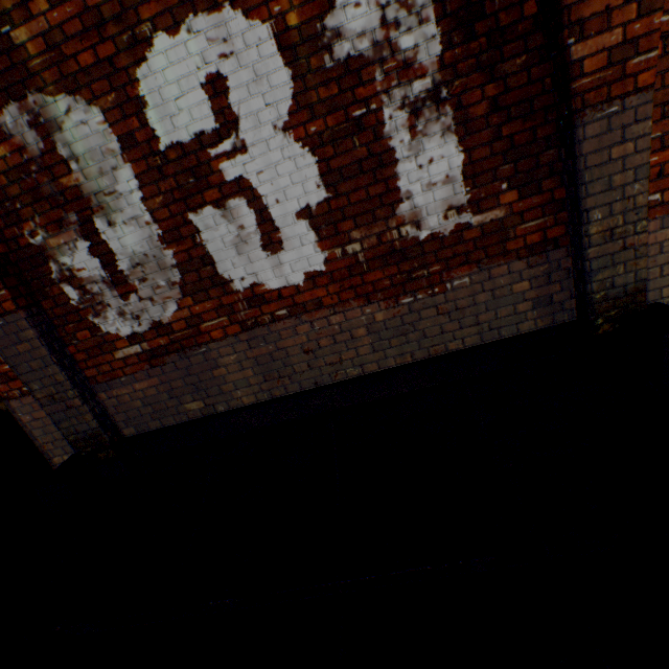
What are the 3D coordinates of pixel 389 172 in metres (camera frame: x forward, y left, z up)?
(2.56, -0.42, 1.24)

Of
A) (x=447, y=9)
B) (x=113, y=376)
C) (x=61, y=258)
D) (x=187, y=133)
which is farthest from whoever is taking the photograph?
(x=113, y=376)

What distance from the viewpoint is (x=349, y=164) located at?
2.55 m

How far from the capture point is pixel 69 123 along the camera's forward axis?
255cm

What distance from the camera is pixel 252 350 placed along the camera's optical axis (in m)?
3.16

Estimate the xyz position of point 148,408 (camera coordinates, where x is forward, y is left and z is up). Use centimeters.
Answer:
(346, 192, -76)

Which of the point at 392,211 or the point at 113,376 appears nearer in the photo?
the point at 392,211

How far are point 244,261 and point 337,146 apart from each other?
1171mm

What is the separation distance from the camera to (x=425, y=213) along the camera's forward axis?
8.69 ft

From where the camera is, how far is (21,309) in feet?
9.59

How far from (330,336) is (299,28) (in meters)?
2.24

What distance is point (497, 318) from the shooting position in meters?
2.93

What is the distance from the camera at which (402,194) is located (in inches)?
103

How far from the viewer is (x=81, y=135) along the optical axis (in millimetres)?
2574

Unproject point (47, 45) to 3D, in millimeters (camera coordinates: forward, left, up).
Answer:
(2377, 2039, 2054)

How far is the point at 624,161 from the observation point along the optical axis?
228 centimetres

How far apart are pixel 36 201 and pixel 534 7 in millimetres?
3947

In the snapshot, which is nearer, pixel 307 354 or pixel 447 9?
pixel 447 9

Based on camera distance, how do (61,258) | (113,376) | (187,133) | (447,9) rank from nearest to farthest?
(447,9), (187,133), (61,258), (113,376)

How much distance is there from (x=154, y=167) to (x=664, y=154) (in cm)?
373

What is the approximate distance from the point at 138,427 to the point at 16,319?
1460mm

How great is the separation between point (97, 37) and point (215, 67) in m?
0.84
